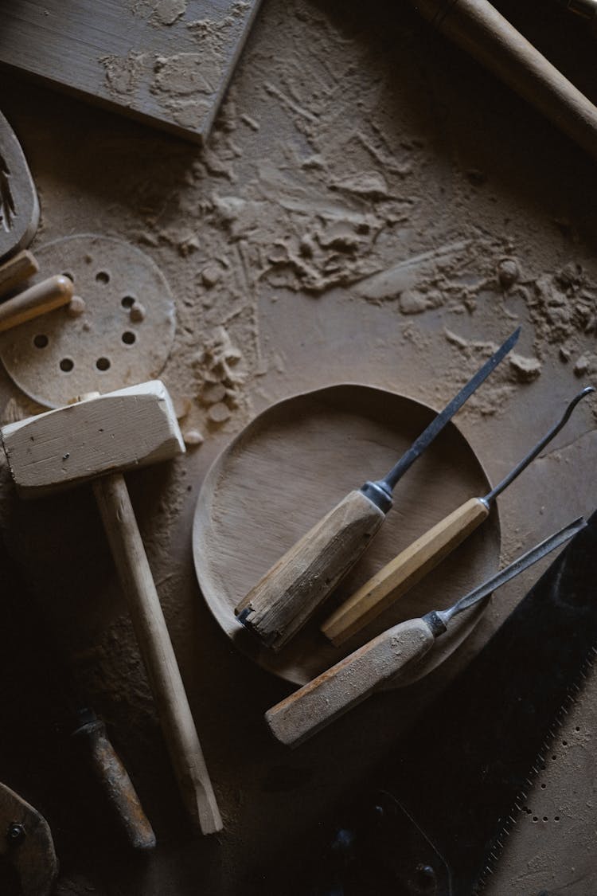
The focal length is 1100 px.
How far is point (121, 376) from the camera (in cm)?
86.4
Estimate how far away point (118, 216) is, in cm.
88.4
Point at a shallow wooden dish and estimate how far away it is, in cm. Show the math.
Pixel: (311, 486)
Endpoints: (193, 531), (489, 488)
Size in pixels = √((489 − 193)² + (531 − 488)²) = 299 px
Physical size ≈ 22.6 cm
Depth = focal length × physical size / size in pixels = 1100 × 22.6 / 299 = 83.1 cm
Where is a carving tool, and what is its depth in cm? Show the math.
Pixel: (337, 537)
Endpoints: (253, 631), (519, 328)
Size in pixels = √((519 − 253)² + (631 − 328)²) = 403 px
Physical size ≈ 28.2 cm
Depth = focal length × physical size / size in pixels = 1100 × 28.2 / 403 = 77.0 cm
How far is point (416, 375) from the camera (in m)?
0.876
